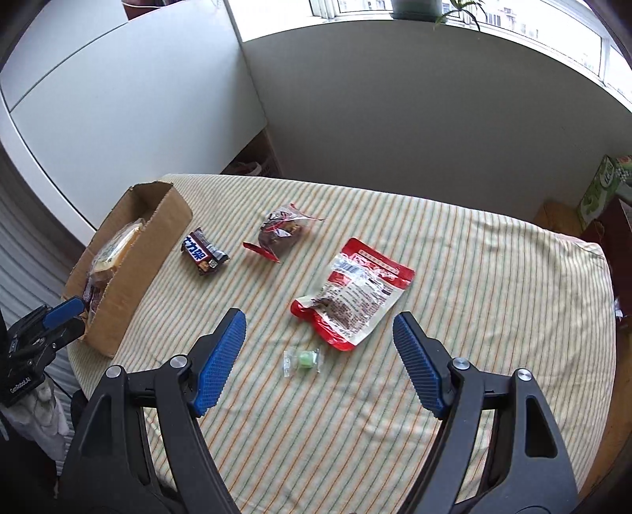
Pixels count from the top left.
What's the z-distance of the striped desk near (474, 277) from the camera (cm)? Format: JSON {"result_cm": 20.1}
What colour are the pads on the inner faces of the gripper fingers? The pads are blue.
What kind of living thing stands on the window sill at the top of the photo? Plant
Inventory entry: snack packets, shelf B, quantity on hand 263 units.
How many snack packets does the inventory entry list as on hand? 263 units
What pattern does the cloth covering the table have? The cloth has a pattern of thin stripes.
